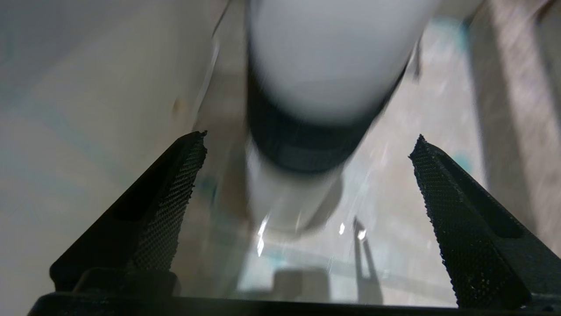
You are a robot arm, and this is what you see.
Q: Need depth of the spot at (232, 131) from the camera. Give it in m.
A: 0.25
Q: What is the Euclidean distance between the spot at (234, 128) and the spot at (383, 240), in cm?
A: 16
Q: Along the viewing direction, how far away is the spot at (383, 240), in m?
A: 0.22
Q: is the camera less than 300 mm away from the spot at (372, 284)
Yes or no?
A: Yes.
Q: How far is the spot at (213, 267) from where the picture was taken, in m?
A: 0.20
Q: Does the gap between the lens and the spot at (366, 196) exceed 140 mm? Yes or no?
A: Yes.
